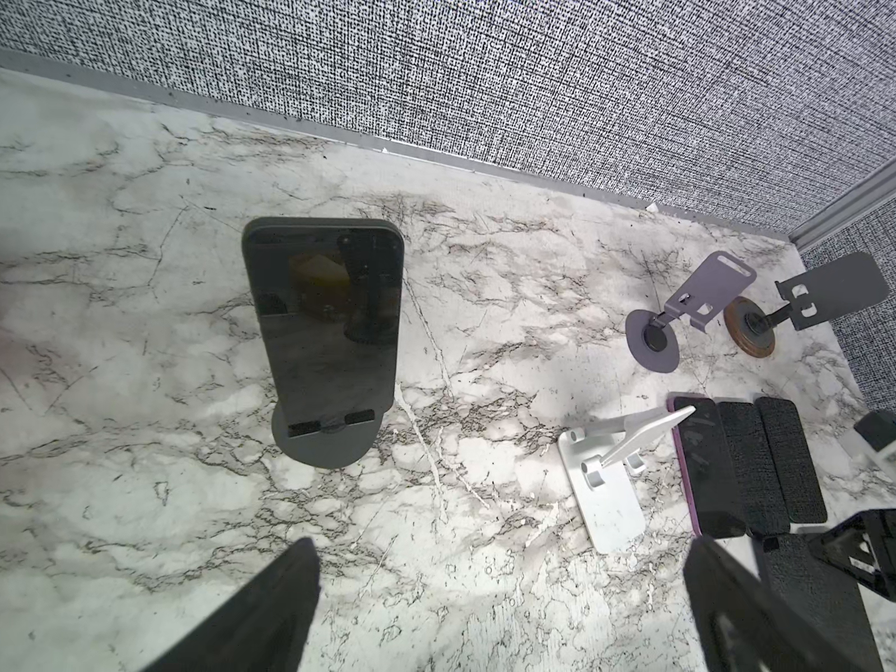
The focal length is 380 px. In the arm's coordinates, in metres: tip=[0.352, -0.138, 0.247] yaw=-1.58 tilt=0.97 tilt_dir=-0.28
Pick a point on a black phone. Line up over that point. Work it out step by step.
Black phone: at (322, 267)
Where the gripper would land: (387, 548)
Offset right in the picture: about -0.063 m
Offset up in the picture: about 0.118 m
Picture right, in the arm's axes = (cos(yaw), sin(yaw)) = (cos(-1.58), sin(-1.58)) = (-0.009, -1.000)
Picture up, in the arm's axes = (-sin(yaw), cos(yaw)) = (1.000, -0.009)
Move = offset right * picture right + offset up * picture up = -0.063 * (-0.009, -1.000) + 0.118 * (1.000, -0.009) = (0.119, 0.062) m
Goal = tip + move = (0.352, -0.138) + (0.119, 0.062) = (0.471, -0.076) m
Length of the move = sqrt(0.119^2 + 0.062^2) = 0.134 m
Already lined up (within 0.02 m)? 0.134 >= 0.02, so no
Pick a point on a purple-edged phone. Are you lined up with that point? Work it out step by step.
Purple-edged phone: at (710, 486)
Where the gripper would land: (387, 548)
Offset right in the picture: about 0.344 m
Offset up in the picture: about 0.052 m
Picture right, in the arm's axes = (cos(yaw), sin(yaw)) = (cos(-1.58), sin(-1.58)) = (-0.009, -1.000)
Picture up, in the arm's axes = (-sin(yaw), cos(yaw)) = (1.000, -0.009)
Move = offset right * picture right + offset up * picture up = 0.344 * (-0.009, -1.000) + 0.052 * (1.000, -0.009) = (0.049, -0.344) m
Goal = tip + move = (0.352, -0.138) + (0.049, -0.344) = (0.401, -0.482) m
Length of the move = sqrt(0.049^2 + (-0.344)^2) = 0.347 m
Lined up (within 0.02 m)? 0.347 >= 0.02, so no
